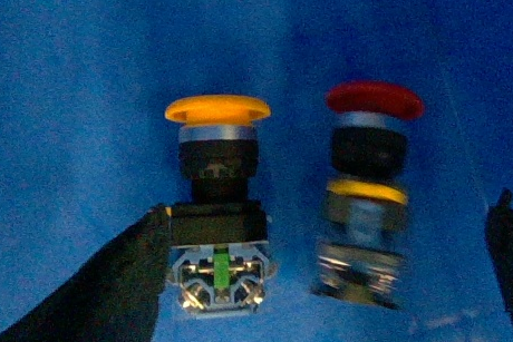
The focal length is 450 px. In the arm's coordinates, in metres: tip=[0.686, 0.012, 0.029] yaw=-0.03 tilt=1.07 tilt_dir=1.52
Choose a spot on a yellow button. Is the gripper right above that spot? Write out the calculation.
Yellow button: at (216, 110)
Going straight down, the gripper lands at: (294, 295)
Error right in the image: about -0.032 m
Error up in the image: about 0.055 m
Image right, in the arm's axes = (cos(yaw), sin(yaw)) = (cos(-0.03), sin(-0.03)) = (1.000, -0.030)
Image up, in the arm's axes = (-sin(yaw), cos(yaw)) = (0.030, 1.000)
Move = error right * image right + error up * image up = -0.032 * (1.000, -0.030) + 0.055 * (0.030, 1.000) = (-0.030, 0.056) m
Goal = tip + move = (0.686, 0.012) + (-0.030, 0.056) = (0.656, 0.068) m
Length of the move = sqrt((-0.030)^2 + 0.056^2) = 0.064 m
Lined up (within 0.02 m)? 0.064 >= 0.02, so no
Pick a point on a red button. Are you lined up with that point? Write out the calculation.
Red button: at (374, 101)
Going straight down, the gripper lands at: (294, 295)
Error right in the image: about 0.028 m
Error up in the image: about 0.065 m
Image right, in the arm's axes = (cos(yaw), sin(yaw)) = (cos(-0.03), sin(-0.03)) = (1.000, -0.030)
Image up, in the arm's axes = (-sin(yaw), cos(yaw)) = (0.030, 1.000)
Move = error right * image right + error up * image up = 0.028 * (1.000, -0.030) + 0.065 * (0.030, 1.000) = (0.030, 0.064) m
Goal = tip + move = (0.686, 0.012) + (0.030, 0.064) = (0.716, 0.076) m
Length of the move = sqrt(0.030^2 + 0.064^2) = 0.071 m
Lined up (within 0.02 m)? 0.071 >= 0.02, so no
